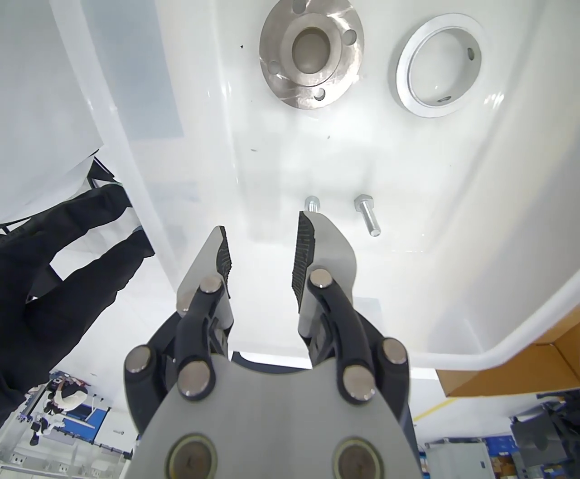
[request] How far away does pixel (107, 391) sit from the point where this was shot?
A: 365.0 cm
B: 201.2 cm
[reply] A: 365.0 cm
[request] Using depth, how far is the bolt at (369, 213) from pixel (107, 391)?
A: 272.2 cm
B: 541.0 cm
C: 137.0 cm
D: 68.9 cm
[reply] B: 541.0 cm
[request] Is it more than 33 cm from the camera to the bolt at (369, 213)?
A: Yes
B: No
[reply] B: No
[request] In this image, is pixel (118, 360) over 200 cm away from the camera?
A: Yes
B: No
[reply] A: Yes
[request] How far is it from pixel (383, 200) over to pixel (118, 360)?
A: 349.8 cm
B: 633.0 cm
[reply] A: 349.8 cm
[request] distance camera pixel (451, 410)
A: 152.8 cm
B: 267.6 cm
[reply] B: 267.6 cm
